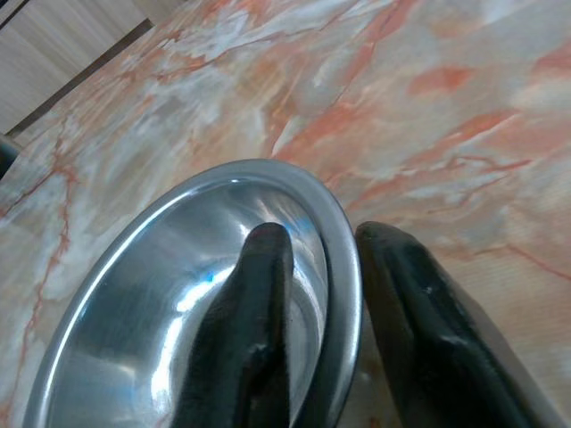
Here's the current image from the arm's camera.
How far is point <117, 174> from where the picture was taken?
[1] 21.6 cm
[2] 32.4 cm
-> [2] 32.4 cm
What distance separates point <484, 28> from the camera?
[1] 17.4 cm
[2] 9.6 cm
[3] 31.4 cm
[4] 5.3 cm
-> [1] 17.4 cm
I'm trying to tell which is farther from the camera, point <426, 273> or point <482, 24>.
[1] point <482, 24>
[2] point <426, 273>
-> [1] point <482, 24>
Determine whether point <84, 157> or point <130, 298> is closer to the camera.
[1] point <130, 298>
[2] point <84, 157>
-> [1] point <130, 298>
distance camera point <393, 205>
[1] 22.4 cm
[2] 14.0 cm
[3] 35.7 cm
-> [2] 14.0 cm
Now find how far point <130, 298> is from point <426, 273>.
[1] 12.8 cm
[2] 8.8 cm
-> [1] 12.8 cm
